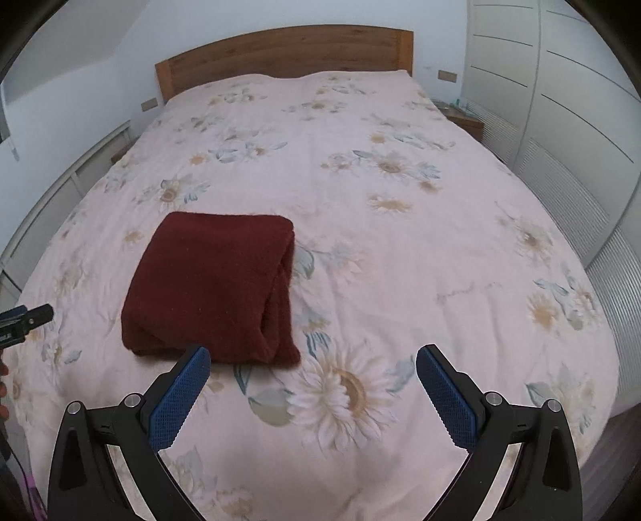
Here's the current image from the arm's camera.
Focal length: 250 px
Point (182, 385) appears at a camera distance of 7.7 cm.
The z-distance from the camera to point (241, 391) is 26.6 cm.
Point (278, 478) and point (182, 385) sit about 22.0 cm from each other.
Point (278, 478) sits 19.9 cm from the camera.
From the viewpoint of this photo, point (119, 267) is 39.6 cm away.
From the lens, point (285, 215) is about 44.4 cm away.
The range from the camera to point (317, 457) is 21.5 cm.
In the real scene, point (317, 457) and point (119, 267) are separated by 49.7 cm, point to point.
